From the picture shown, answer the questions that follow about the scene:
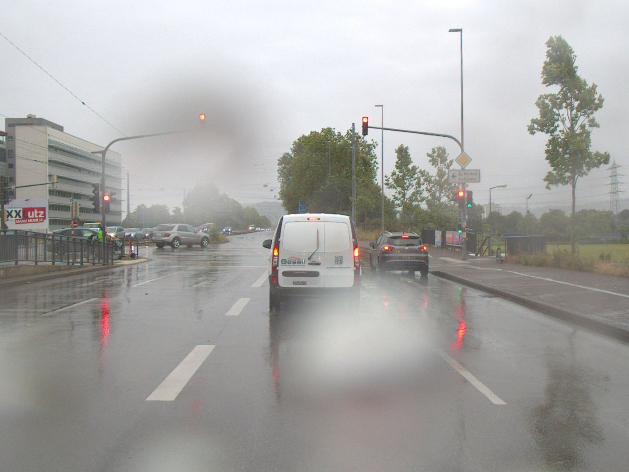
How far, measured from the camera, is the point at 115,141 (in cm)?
3184

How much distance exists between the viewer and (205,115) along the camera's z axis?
3150 centimetres

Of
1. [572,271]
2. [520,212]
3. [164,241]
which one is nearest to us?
[572,271]

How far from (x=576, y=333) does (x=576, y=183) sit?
54.6 feet

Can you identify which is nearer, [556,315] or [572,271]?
[556,315]

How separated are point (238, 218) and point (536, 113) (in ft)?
73.9

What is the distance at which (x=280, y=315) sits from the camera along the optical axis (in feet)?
40.0

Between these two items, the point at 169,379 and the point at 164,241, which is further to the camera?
the point at 164,241

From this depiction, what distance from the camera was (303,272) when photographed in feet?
40.1

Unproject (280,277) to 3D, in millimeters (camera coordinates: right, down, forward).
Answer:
(-604, 709, 12120)

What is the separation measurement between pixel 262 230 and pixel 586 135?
1732 centimetres

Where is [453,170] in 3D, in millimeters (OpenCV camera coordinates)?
(6637, -2985, 31889)

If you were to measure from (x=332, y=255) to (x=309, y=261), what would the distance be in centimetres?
44

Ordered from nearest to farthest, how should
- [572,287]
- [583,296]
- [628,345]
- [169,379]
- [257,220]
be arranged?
[169,379], [628,345], [257,220], [583,296], [572,287]

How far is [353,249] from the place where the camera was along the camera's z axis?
12347 millimetres

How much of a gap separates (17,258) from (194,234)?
31.8 meters

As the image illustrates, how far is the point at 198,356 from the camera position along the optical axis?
8.11m

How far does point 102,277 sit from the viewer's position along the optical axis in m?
27.5

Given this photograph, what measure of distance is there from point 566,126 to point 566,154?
103 centimetres

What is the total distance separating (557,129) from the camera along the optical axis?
2551 cm

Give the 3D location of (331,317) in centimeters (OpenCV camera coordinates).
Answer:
(30, 139, 1209)

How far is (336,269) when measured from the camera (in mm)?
12281

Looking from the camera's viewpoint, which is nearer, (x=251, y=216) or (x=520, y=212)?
(x=251, y=216)
